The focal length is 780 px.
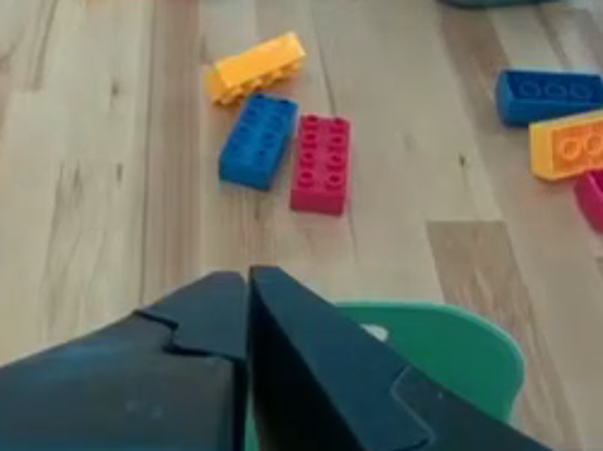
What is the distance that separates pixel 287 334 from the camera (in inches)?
3.28

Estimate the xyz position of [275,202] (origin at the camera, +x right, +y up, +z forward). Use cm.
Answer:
(-1.7, 1.4, 46.5)

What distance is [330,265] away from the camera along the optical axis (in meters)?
0.439

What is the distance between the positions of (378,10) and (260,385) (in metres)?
0.543

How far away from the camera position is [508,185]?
49.5 centimetres

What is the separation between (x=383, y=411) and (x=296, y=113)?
0.433 meters

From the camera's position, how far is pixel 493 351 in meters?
0.329

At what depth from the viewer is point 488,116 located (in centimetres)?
53.4

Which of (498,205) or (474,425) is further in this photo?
(498,205)

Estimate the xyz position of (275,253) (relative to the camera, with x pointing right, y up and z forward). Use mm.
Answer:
(-17, -15, 441)

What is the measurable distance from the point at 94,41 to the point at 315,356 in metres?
0.510

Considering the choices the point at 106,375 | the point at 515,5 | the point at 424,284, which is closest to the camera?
the point at 106,375

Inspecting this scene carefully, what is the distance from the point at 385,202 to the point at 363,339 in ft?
1.293

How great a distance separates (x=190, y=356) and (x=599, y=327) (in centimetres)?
39.7

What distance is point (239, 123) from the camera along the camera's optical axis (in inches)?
18.89

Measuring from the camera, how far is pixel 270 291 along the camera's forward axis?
9.7cm

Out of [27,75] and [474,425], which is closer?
[474,425]

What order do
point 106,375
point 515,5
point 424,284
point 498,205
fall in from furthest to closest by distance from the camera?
point 515,5
point 498,205
point 424,284
point 106,375

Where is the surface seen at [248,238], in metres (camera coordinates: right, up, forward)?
(-0.032, -0.007, 0.445)

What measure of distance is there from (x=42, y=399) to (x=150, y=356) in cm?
1.7

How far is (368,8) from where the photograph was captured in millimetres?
601

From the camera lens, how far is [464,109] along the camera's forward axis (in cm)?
53.5
